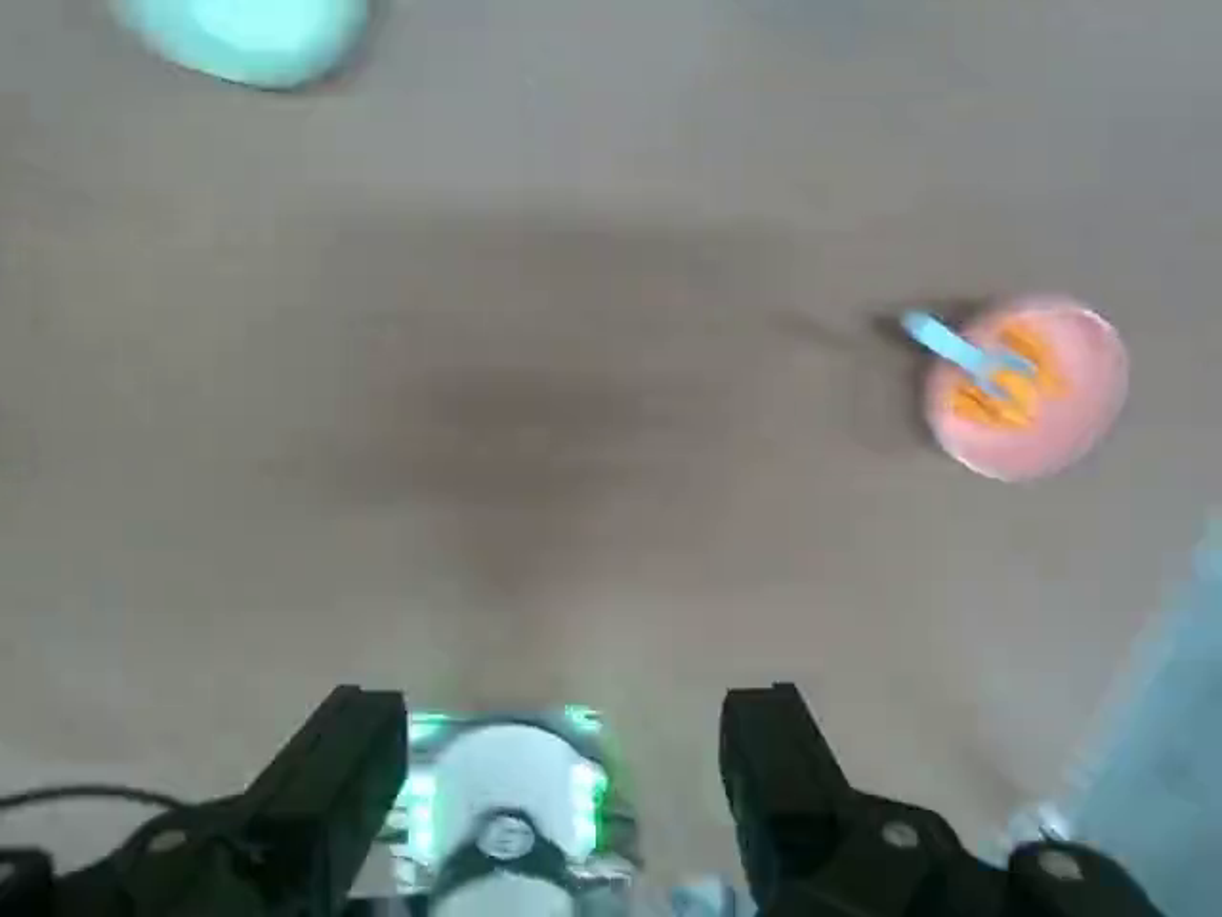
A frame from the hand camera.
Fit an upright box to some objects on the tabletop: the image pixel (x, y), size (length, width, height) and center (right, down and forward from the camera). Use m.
- pink bowl: [1093, 358], [0.136, 0.134, 0.062], [0.302, -0.059, 0.552] m

